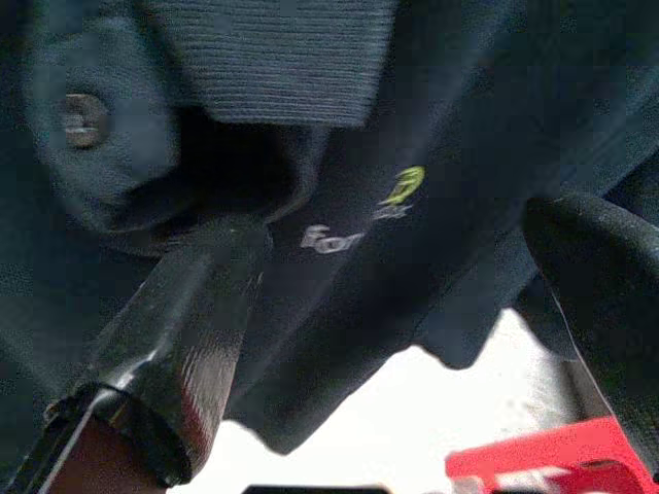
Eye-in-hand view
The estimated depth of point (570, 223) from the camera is 9 centimeters.
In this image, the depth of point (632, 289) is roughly 7 centimeters.
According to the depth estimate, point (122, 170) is 8 centimeters from the camera.
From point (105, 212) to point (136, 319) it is 4 centimeters.
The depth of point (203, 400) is 6 centimeters.
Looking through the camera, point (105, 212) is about 9 centimeters away.
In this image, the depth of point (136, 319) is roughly 6 centimeters.
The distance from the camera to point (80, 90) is 8 centimeters.
